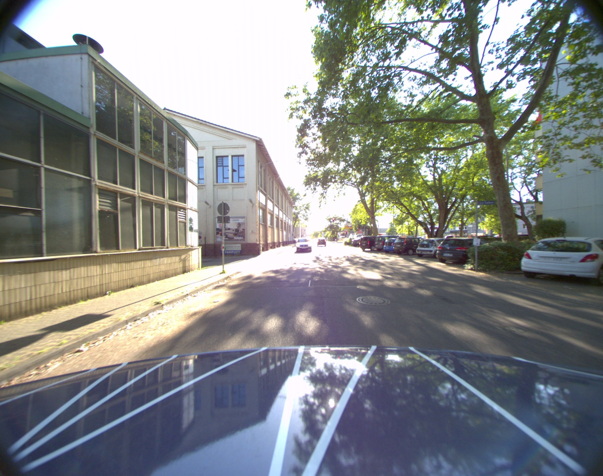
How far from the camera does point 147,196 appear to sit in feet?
25.3

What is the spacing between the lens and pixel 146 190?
24.2 feet

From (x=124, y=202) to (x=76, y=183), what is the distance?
1.49 m

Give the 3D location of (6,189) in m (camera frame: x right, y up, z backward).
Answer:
(-7.61, 1.32, -5.44)

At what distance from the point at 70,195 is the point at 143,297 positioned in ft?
10.2

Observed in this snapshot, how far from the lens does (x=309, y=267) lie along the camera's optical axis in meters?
12.8

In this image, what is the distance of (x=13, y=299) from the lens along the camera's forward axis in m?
3.92

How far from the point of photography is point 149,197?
771 cm

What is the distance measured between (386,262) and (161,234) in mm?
13762

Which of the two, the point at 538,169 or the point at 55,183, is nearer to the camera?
the point at 55,183

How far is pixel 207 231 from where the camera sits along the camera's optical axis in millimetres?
20613

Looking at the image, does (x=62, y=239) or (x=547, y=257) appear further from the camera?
(x=547, y=257)

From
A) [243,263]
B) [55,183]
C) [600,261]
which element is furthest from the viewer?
[243,263]

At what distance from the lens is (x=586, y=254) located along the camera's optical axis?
6577mm

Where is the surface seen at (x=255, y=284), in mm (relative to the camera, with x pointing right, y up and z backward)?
(-1806, -1706, -8122)

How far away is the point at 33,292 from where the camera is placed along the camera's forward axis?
13.8ft

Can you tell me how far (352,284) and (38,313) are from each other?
8.21m

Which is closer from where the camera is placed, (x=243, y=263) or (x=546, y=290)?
(x=546, y=290)

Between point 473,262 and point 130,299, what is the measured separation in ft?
43.4

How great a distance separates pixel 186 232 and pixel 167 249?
1.45 m

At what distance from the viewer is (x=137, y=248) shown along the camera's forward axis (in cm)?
686

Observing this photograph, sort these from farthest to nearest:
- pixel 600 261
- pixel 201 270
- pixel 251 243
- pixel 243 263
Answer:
pixel 251 243
pixel 243 263
pixel 201 270
pixel 600 261

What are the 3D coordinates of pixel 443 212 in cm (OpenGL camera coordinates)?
(2263, 443, -3400)
